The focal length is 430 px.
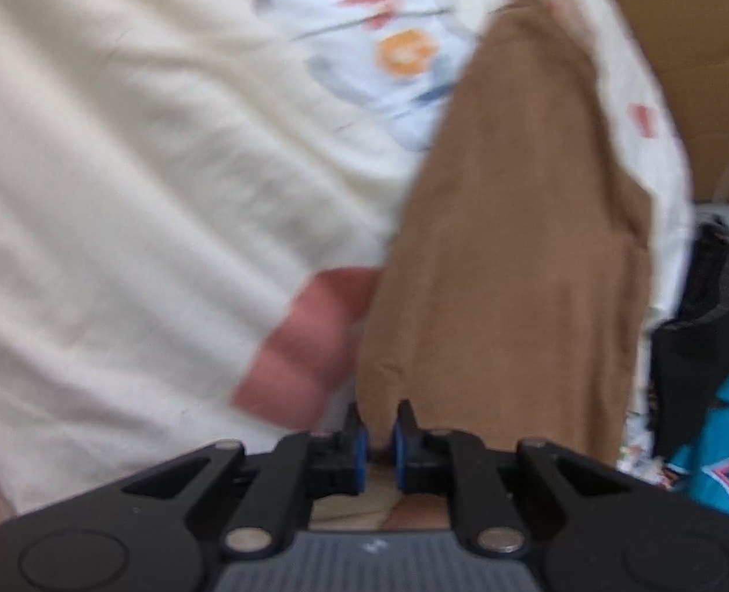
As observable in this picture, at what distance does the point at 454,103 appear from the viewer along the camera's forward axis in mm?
217

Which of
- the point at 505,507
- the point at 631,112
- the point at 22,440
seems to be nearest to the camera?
the point at 505,507

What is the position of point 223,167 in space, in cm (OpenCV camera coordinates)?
(-5.6, -5.2, 15.8)

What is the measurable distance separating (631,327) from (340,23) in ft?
1.095

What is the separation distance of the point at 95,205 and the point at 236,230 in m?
0.059

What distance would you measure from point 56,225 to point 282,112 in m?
0.103

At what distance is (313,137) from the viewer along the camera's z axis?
177mm

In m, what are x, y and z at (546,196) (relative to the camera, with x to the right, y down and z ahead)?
(0.124, -0.069, 0.267)

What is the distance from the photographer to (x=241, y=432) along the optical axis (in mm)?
174

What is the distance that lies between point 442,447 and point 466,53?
0.253 meters

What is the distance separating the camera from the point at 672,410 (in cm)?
43.3

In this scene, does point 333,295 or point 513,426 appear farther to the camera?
point 513,426

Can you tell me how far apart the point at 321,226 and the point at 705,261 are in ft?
1.868

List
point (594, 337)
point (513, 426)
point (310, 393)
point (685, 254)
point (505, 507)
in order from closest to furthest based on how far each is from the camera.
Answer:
point (505, 507) < point (310, 393) < point (513, 426) < point (594, 337) < point (685, 254)

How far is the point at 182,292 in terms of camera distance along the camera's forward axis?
15.6 cm

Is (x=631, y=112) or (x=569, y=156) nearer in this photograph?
(x=569, y=156)

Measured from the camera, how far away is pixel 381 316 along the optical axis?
6.59 inches

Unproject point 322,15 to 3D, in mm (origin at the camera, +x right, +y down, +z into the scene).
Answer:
(-22, -143, 182)

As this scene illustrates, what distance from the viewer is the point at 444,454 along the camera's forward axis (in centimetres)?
9.4

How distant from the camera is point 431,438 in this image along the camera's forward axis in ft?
0.321

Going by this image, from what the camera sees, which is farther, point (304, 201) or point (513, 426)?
point (513, 426)

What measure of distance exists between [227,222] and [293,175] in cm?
3.3

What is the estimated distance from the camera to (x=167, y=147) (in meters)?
0.145
